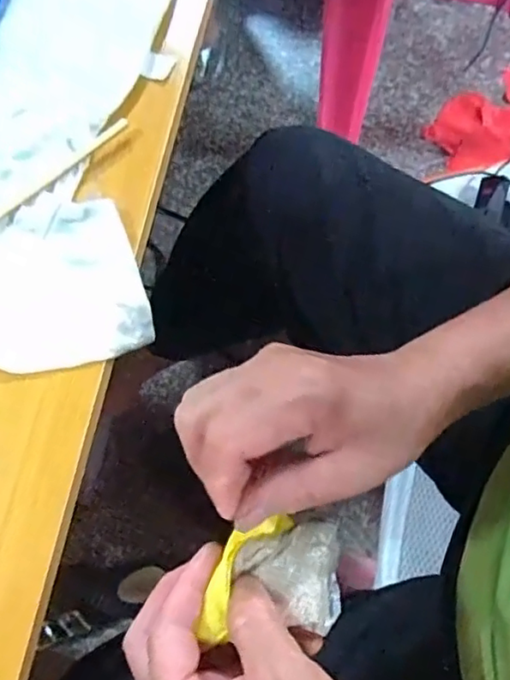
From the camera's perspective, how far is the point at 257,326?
2.505ft

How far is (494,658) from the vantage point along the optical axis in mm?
305

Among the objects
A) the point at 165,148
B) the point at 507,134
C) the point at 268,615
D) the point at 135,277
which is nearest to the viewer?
the point at 268,615

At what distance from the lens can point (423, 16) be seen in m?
1.07

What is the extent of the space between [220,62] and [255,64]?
62 millimetres

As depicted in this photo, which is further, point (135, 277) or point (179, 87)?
point (179, 87)

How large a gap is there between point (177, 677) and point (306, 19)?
3.781 feet

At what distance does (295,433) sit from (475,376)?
9.4cm

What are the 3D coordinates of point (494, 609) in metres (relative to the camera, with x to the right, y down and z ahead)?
(0.127, 0.144, 0.311)

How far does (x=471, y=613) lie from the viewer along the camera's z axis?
327mm

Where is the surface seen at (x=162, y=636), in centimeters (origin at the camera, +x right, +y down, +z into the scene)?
(-3.8, 12.0, 23.7)

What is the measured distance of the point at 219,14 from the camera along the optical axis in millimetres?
1067

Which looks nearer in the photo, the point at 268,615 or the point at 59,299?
the point at 268,615

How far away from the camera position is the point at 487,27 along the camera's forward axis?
1043 millimetres

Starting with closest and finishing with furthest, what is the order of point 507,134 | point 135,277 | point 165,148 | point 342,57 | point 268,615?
point 268,615 → point 135,277 → point 165,148 → point 342,57 → point 507,134

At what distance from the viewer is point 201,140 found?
3.346 feet

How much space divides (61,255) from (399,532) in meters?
0.33

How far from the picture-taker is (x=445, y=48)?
105.3 centimetres

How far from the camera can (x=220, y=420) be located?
0.800ft

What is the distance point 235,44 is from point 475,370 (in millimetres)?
967

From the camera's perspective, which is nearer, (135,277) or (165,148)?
(135,277)

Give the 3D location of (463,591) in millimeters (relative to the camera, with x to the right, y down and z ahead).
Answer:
(120, 145, 336)

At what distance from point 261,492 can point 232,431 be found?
0.04 m
